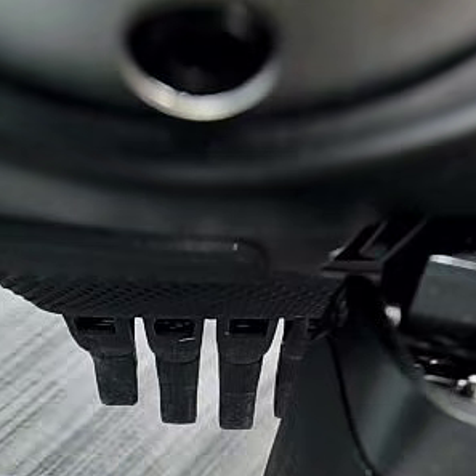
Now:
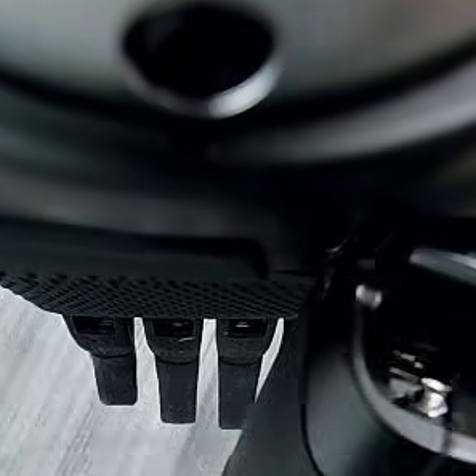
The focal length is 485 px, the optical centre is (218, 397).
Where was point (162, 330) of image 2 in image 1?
on the gripper
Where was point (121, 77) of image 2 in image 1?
on the gripper
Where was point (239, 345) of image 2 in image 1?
on the gripper
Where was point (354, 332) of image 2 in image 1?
on the gripper
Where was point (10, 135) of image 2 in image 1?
on the gripper
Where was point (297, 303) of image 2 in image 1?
on the gripper
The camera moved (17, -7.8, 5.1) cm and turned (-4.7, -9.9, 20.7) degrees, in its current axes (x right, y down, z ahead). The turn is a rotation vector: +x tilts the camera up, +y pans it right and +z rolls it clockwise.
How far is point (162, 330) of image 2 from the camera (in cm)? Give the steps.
Same point in image 1: it moves with the camera, so can't triangulate
Estimated depth ~ 12.6 cm
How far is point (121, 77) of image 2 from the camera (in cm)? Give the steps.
Same point in image 1: it moves with the camera, so can't triangulate
Estimated depth ~ 5.0 cm
